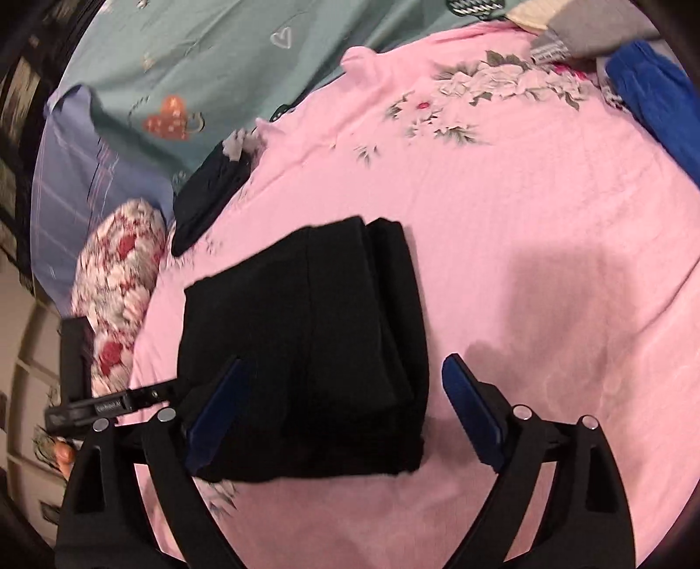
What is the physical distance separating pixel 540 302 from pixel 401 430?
104 millimetres

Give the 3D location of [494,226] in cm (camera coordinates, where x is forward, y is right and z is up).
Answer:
(16.3, 10.2, 4.0)

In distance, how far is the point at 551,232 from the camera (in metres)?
0.14

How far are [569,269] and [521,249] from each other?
1.42 inches

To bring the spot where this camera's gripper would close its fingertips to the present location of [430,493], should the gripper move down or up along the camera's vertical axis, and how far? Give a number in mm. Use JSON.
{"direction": "down", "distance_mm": 71}

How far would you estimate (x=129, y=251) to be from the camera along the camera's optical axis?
50.0cm

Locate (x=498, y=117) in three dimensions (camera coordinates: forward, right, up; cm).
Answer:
(20.4, 15.6, 17.2)

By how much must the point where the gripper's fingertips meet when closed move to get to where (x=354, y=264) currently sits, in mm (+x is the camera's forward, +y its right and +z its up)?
(35, 4, 49)

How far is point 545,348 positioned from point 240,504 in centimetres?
24.0

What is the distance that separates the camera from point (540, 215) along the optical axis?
0.14 meters

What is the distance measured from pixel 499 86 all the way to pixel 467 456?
0.37 meters

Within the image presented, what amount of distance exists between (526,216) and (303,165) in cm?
29.2

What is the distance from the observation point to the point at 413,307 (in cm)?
15.9

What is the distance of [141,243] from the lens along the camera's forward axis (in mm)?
527

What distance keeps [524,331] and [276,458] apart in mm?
165

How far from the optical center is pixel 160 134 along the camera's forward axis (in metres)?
0.49

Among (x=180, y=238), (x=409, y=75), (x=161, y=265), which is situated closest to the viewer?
(x=409, y=75)

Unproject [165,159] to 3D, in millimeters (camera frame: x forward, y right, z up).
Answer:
(569, -511, 353)

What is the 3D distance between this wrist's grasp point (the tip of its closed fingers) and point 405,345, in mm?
37

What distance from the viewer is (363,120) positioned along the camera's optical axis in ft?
1.05

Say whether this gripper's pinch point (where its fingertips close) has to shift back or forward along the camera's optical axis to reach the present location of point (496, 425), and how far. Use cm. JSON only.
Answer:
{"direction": "back", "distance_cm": 6.4}

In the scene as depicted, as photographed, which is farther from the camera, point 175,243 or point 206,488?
point 175,243

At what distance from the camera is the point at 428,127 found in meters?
0.25

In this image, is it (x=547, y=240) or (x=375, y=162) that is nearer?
(x=547, y=240)

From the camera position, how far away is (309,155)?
0.35 meters

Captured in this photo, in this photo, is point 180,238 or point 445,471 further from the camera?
point 180,238

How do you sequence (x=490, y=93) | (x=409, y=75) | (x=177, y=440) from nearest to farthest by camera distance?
(x=177, y=440), (x=490, y=93), (x=409, y=75)
